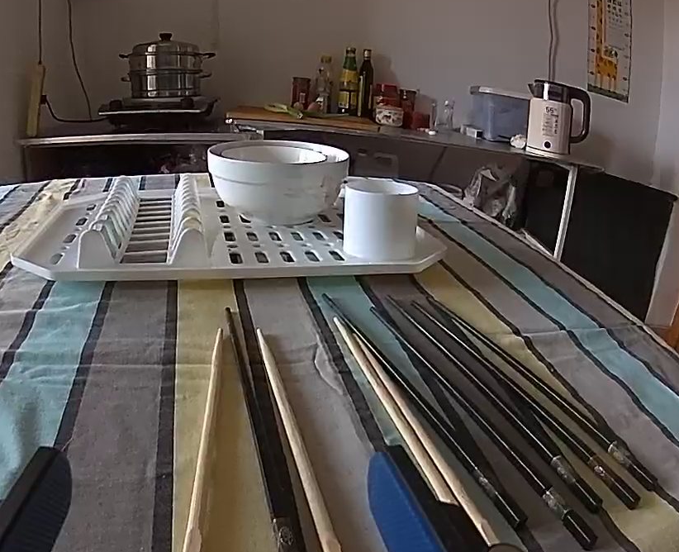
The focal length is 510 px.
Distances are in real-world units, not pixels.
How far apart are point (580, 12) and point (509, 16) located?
0.349 meters

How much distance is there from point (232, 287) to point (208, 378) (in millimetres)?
127

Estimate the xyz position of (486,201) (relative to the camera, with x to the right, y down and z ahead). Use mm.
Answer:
(557, -279, 1833)

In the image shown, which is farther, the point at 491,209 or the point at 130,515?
the point at 491,209

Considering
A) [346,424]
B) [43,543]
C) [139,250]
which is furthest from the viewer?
[139,250]

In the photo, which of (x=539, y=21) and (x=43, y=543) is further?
(x=539, y=21)

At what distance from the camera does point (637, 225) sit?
1.850m

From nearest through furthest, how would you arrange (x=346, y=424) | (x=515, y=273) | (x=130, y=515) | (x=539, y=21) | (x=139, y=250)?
(x=130, y=515) → (x=346, y=424) → (x=139, y=250) → (x=515, y=273) → (x=539, y=21)

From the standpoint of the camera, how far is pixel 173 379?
0.883ft

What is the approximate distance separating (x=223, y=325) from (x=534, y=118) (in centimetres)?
146.3

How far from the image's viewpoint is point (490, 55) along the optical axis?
177.4cm

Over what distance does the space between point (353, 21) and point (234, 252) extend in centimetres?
156.0

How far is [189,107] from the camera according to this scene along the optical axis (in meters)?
1.377

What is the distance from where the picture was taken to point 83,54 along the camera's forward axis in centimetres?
162.8

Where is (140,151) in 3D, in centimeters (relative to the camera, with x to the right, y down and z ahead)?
(-61.4, -40.7, 149.8)

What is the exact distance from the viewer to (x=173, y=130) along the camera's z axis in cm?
138.6

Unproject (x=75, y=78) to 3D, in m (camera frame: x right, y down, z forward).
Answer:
(-0.922, -0.754, 1.588)

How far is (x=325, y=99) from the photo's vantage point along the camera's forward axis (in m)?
1.766

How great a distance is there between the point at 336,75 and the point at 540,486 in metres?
1.746

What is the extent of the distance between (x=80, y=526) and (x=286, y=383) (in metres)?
0.143

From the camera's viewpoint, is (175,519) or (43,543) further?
(175,519)

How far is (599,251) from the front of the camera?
188.6 cm

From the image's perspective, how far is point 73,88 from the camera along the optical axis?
158.9cm
